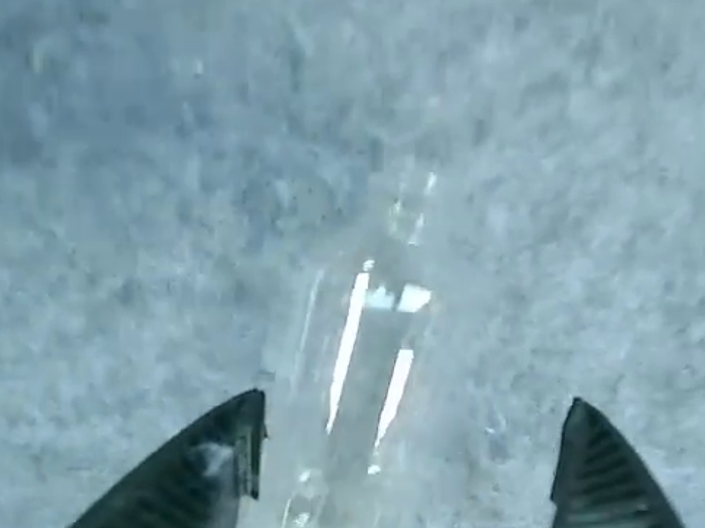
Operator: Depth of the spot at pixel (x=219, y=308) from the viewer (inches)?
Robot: That's 7 inches.
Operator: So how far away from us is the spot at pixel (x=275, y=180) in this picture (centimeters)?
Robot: Around 16 centimeters.
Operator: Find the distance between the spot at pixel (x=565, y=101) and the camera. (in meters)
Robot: It's about 0.16 meters away.
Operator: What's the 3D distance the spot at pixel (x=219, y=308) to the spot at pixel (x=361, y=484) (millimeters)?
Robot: Estimated: 66 millimeters.
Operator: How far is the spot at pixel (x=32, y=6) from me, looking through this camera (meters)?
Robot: The camera is 0.15 meters from the spot at pixel (x=32, y=6).
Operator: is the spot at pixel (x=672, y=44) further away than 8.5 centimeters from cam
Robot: yes
